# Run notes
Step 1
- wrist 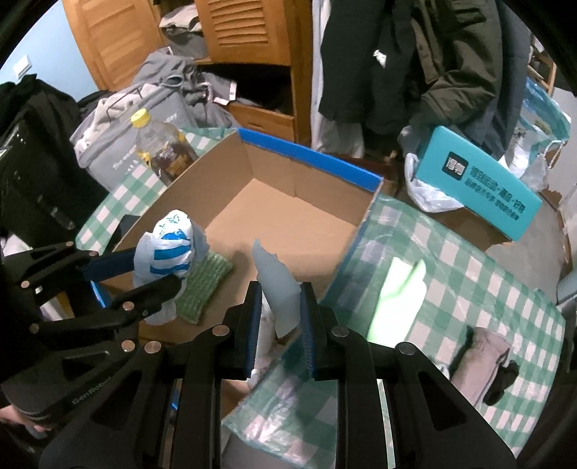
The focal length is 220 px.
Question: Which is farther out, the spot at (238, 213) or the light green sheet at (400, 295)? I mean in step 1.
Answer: The spot at (238, 213).

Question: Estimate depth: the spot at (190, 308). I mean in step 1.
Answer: 28 cm.

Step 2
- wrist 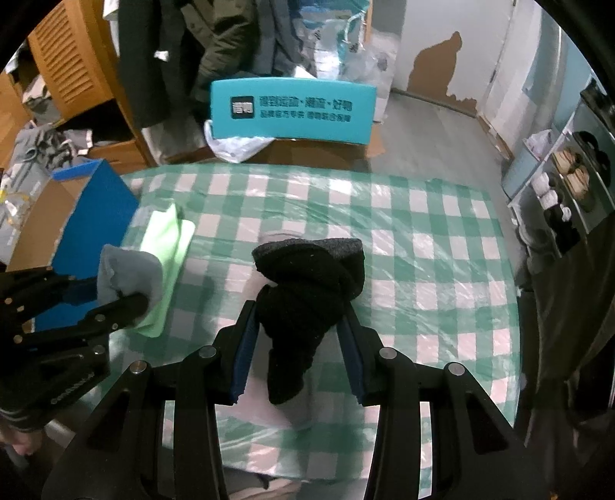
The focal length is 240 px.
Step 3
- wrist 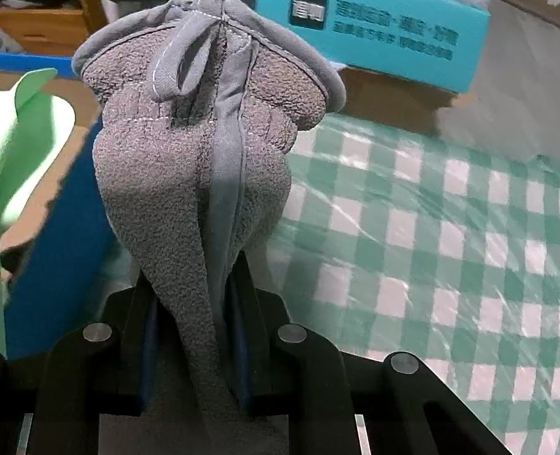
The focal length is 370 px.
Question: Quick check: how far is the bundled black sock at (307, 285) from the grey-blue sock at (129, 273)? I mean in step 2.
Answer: 12 cm.

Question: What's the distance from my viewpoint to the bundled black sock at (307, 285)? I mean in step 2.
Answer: 10 cm.

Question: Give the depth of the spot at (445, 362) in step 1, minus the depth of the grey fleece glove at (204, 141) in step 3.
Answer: 12 cm.

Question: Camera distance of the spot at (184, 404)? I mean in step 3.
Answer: 10 cm.

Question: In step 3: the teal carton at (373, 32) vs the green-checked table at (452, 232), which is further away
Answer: The teal carton.

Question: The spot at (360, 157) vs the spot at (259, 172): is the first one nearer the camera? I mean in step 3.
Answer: No.

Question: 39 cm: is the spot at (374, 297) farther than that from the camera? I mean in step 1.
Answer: No.

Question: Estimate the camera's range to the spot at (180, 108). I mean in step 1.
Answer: 51 cm.

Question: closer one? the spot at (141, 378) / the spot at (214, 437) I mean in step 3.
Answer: The spot at (141, 378).

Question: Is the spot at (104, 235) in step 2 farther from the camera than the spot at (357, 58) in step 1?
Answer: No.

